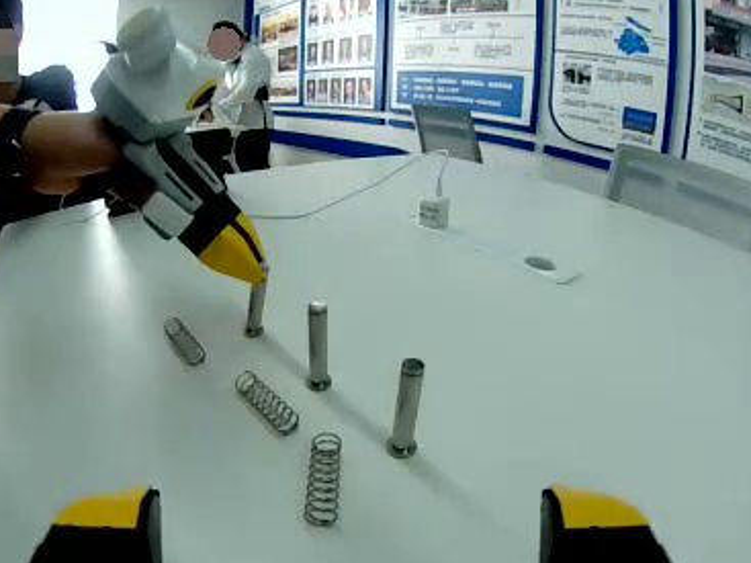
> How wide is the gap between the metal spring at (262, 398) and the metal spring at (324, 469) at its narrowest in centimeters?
roughly 1.5 cm
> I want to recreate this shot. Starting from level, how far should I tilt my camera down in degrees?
roughly 24 deg
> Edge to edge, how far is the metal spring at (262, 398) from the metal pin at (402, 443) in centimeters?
roughly 5.2 cm
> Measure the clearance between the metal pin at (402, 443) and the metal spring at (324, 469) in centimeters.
roughly 2.4 cm
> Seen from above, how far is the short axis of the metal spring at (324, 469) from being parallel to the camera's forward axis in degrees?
roughly 89 deg
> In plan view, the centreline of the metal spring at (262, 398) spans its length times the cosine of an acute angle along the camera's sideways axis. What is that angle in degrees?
roughly 45 deg
